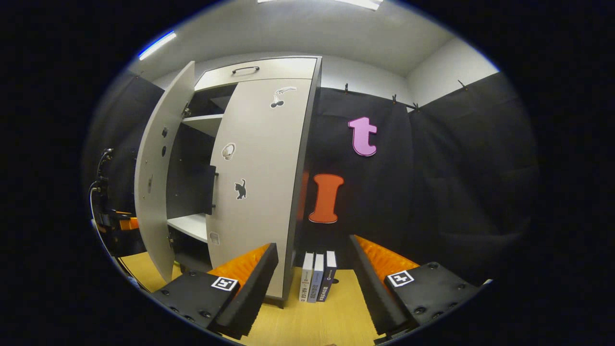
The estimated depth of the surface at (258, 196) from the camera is 0.361 meters.
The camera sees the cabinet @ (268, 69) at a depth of 0.397 meters.
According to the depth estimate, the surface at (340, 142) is 0.962 meters from the camera.
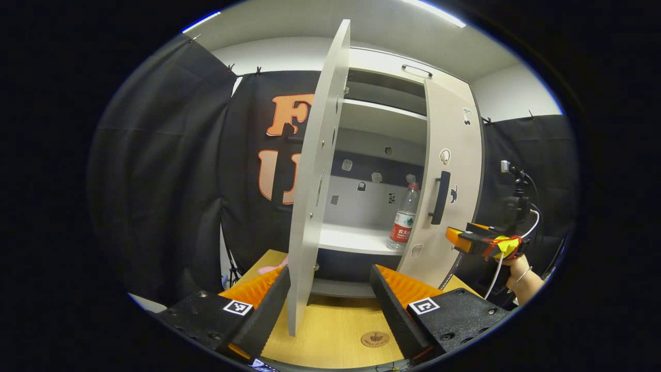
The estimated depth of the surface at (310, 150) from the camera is 0.162 meters.
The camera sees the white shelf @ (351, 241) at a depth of 0.488 meters.
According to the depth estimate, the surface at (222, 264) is 0.893 meters from the camera.
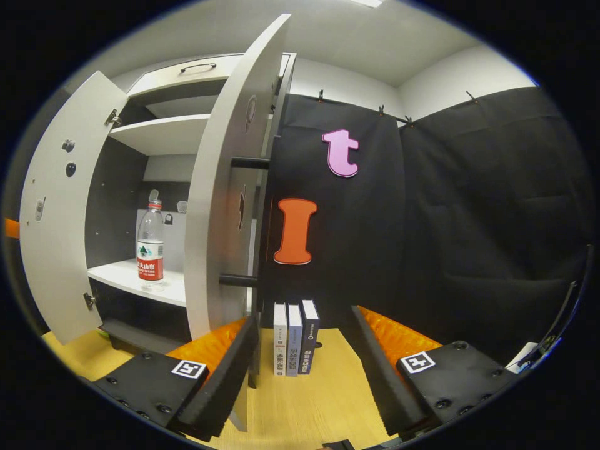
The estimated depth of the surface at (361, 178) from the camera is 0.949 meters.
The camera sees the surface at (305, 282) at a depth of 0.880 meters.
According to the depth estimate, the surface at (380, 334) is 0.097 meters from the camera.
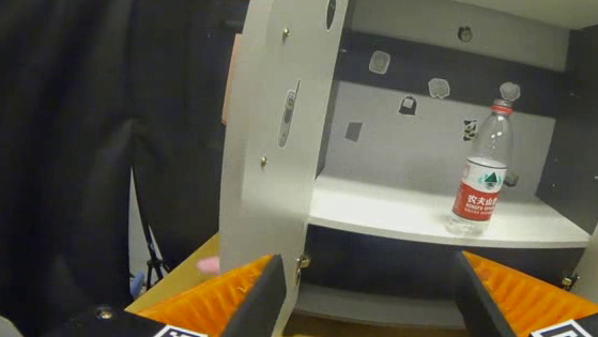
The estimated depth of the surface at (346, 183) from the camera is 0.663 meters.
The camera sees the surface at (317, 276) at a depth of 0.630 meters.
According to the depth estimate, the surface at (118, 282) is 1.005 meters from the camera.
